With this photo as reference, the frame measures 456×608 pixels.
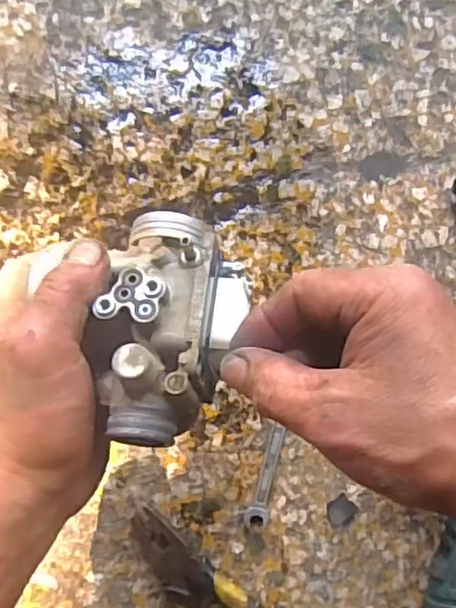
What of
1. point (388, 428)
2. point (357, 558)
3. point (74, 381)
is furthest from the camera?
point (357, 558)

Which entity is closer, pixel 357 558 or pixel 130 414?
pixel 130 414

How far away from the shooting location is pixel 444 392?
0.202 meters

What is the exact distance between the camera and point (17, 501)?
26.6 cm

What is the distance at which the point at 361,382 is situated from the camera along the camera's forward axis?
208 millimetres

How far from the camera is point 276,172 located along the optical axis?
20.92 inches

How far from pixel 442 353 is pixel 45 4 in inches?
19.19

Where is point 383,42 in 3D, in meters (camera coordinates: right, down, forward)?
(0.136, -0.227, 0.539)

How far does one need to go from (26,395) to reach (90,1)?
0.407 metres

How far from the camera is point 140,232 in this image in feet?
1.033

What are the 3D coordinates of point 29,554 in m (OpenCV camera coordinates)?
(-0.084, 0.107, 0.274)

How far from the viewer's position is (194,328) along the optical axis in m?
0.279

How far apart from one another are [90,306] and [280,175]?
0.957ft

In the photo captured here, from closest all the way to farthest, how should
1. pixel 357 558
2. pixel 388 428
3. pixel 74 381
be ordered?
pixel 388 428
pixel 74 381
pixel 357 558

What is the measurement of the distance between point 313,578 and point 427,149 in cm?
37.3

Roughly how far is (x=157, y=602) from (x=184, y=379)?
302 millimetres

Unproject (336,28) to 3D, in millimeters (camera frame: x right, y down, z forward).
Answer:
(95, -239, 540)

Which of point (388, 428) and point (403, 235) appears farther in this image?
point (403, 235)

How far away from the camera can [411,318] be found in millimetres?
210

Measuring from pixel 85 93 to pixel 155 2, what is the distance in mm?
99

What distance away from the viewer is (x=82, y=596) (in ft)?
1.631

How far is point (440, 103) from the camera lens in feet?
1.751

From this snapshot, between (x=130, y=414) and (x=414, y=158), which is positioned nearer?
(x=130, y=414)
